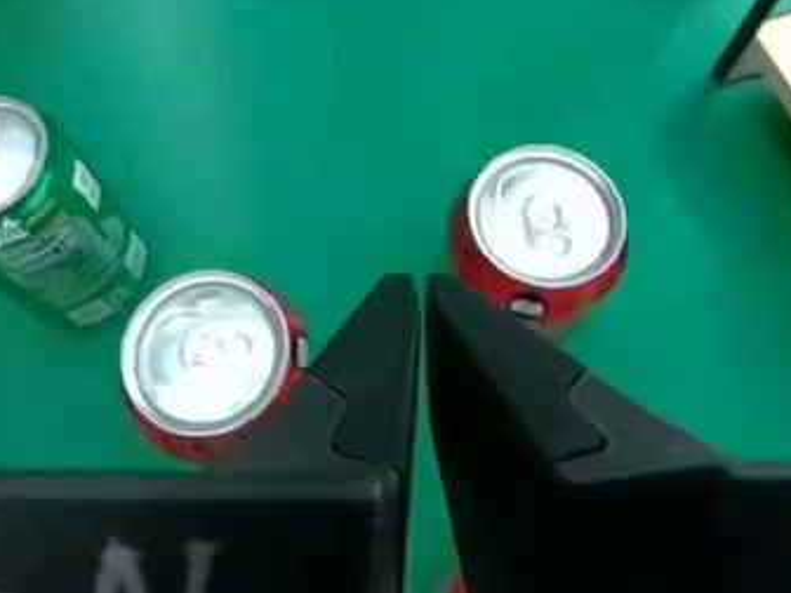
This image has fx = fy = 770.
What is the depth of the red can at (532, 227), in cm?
26.2
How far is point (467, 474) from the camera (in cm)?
8.2
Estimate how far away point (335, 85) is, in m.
0.44
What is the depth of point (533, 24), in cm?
45.2
